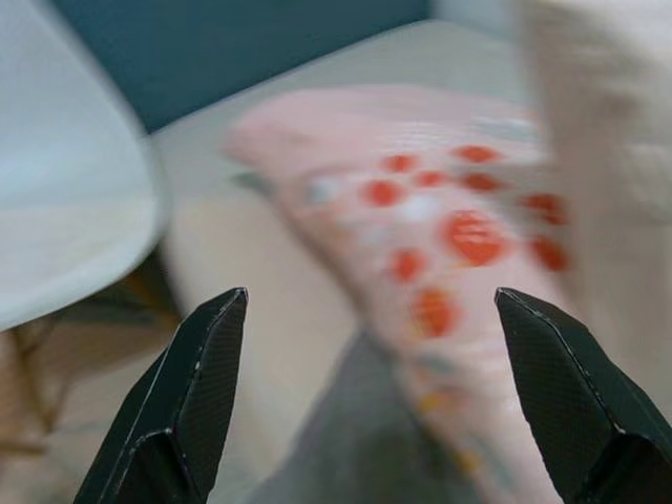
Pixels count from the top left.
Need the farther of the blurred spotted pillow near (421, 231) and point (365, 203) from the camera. point (365, 203)
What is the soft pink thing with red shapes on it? It looks like a pink pillow or cushion with a red printed pattern.
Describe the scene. A blurry indoor view shows a pink patterned pillow lying on a pale seat or bed, with grey fabric near the bottom. A white chair with wooden legs stands at the left, and a dark blue surface is behind. Two black gripper fingers reach in from the lower edges.
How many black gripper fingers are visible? There are two black gripper fingers visible.
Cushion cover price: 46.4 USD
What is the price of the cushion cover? The cushion cover costs 46.4 USD.
